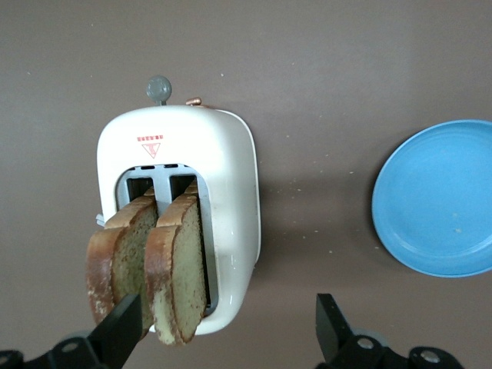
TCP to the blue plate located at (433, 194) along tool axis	222 mm
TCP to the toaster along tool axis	98 mm
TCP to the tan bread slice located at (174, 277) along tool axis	47 mm
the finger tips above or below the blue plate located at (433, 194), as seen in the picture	below
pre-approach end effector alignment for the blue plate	248 mm to the right, 35 mm up
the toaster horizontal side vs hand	left
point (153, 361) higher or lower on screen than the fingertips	lower
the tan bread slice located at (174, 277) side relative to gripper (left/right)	left
